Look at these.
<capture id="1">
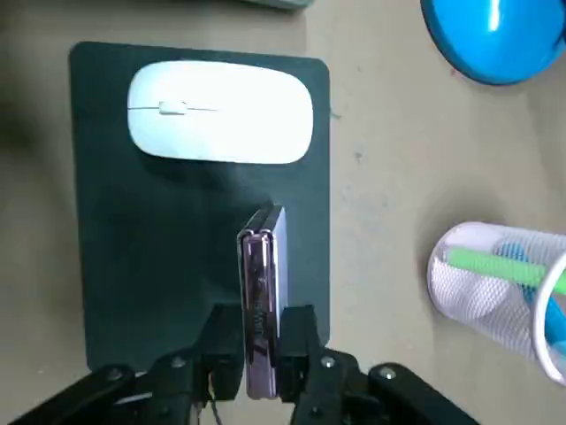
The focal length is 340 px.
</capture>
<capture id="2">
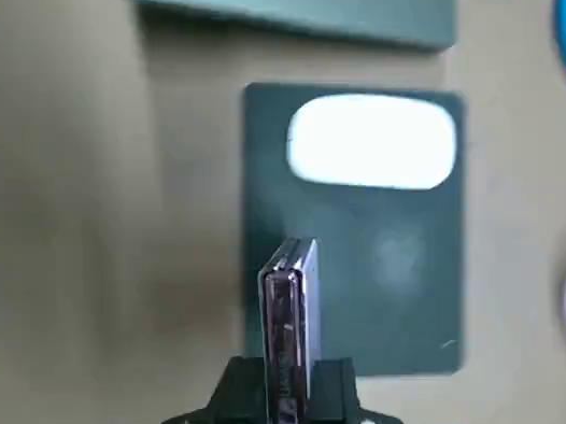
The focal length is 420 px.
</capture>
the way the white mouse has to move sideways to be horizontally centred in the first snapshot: right.
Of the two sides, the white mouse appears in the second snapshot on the right.
